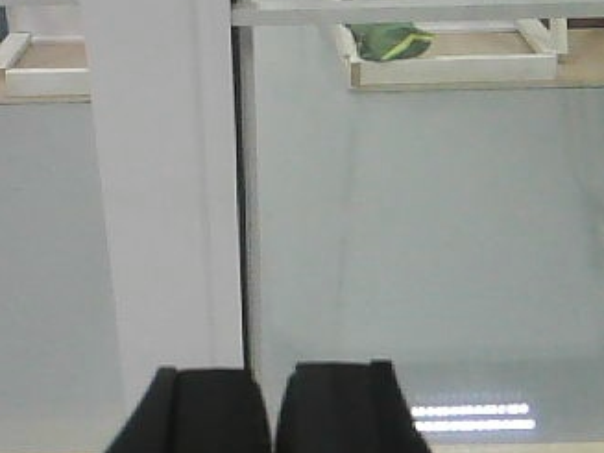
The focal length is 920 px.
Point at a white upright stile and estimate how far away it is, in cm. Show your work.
Location: (165, 71)
Edge pixels: (91, 99), (231, 92)
Size in pixels = √((231 - 91)² + (99 - 92)²) = 140 px
True size ≈ 8.0 cm
Distance = focal length · true size / size in pixels = 920 · 8.0 / 140 = 52.6 cm
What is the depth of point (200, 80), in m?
0.511
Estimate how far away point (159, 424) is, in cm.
10.2
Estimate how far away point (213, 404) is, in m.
0.107
